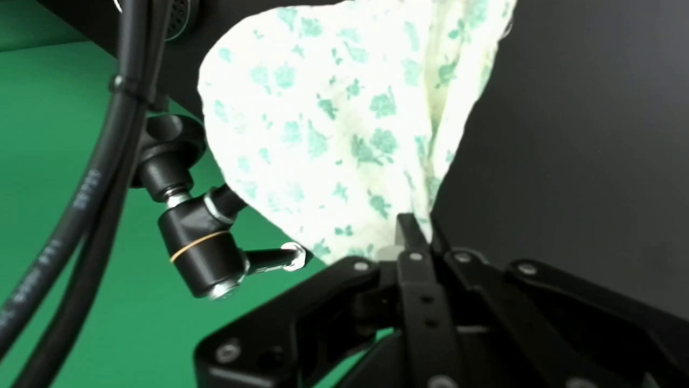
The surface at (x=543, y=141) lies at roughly 367mm from the camera.
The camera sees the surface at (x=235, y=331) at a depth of 92mm.
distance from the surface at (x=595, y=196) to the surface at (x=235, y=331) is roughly 391mm
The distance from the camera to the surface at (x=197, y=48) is 423mm.
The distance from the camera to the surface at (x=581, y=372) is 73mm.
